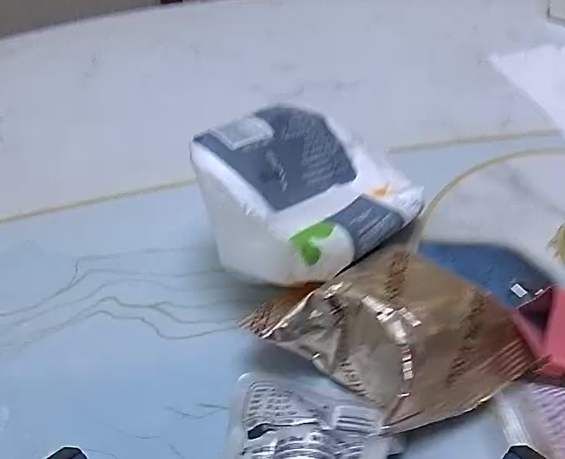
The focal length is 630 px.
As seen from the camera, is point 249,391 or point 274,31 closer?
point 249,391

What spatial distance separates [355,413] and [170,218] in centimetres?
15.6

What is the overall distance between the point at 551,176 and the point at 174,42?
32.7 centimetres

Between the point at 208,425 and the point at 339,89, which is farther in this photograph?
the point at 339,89

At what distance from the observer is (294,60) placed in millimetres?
484

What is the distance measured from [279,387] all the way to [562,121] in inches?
11.60

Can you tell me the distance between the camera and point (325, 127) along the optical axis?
1.058 feet

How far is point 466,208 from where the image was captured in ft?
1.105

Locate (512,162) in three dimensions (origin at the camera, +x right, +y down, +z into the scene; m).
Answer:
(0.141, -0.044, 0.373)

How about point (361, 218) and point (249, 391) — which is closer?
point (249, 391)

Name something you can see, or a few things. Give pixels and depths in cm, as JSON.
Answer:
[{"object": "crinkled gold bag", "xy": [388, 331], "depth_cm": 21.9}, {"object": "white-and-grey pack", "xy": [294, 196], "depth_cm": 27.1}]

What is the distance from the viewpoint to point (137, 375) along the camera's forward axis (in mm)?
258

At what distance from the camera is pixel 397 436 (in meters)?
0.220

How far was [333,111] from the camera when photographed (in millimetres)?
421

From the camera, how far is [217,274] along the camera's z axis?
0.996 ft

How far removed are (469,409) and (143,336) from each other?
0.471ft

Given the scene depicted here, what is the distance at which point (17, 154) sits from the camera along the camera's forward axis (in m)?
0.402

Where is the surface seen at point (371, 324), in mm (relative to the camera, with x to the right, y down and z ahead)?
(32, 34, 226)
